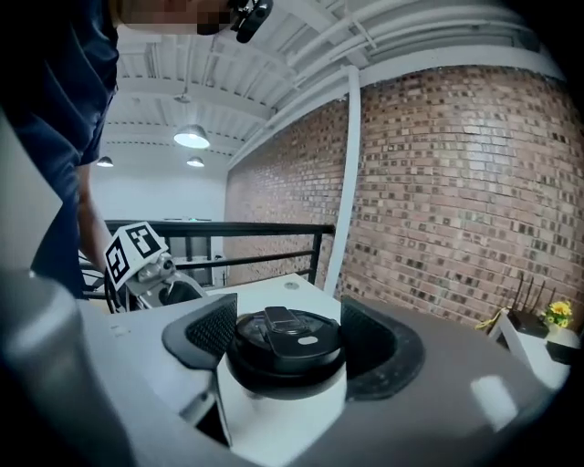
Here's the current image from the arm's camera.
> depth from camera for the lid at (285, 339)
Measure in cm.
approximately 6.5 centimetres
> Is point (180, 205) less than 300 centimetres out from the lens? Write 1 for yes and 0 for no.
0
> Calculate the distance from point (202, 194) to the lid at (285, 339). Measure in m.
approximately 5.324 metres
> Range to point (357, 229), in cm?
approximately 106.5 centimetres
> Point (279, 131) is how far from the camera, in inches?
approximately 79.0 inches
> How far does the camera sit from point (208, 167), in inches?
approximately 162.7 inches
